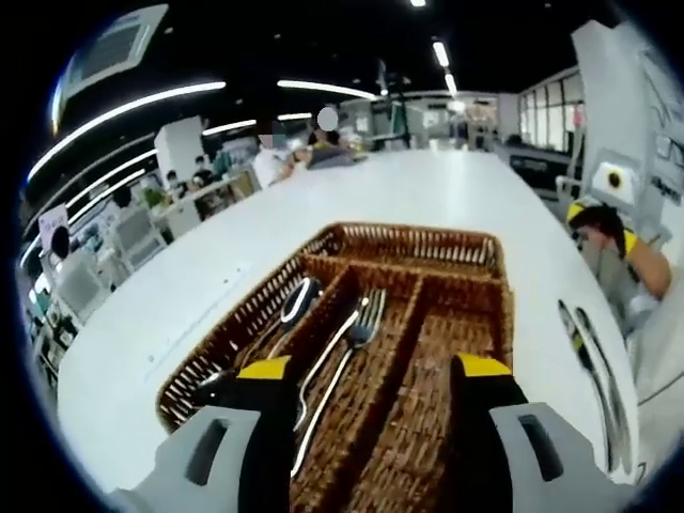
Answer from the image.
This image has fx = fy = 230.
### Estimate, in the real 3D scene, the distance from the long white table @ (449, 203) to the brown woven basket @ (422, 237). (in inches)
10.3 in

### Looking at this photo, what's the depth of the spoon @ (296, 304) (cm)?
23.5 cm

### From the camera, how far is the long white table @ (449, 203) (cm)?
50.8 cm

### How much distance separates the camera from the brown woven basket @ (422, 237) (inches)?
12.0 in

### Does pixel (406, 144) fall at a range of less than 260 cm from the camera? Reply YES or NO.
YES

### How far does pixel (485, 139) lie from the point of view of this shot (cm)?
394.4 cm

